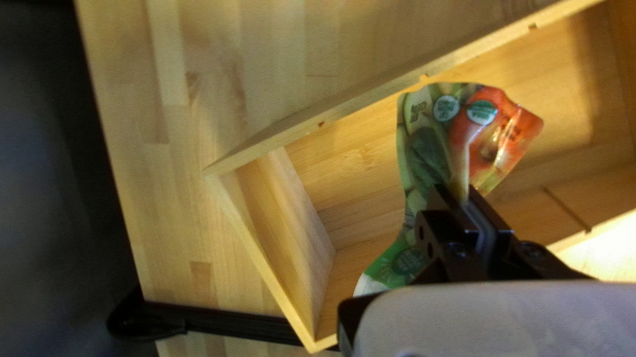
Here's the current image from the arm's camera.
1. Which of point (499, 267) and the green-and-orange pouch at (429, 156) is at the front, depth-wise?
Closer: point (499, 267)
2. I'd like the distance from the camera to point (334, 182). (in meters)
Point (334, 182) sits about 0.317 meters away.
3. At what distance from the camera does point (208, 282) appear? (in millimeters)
I'd say 405 millimeters.
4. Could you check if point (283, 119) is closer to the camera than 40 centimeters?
yes
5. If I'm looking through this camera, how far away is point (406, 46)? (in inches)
10.8 inches, roughly.
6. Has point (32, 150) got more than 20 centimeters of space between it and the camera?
yes
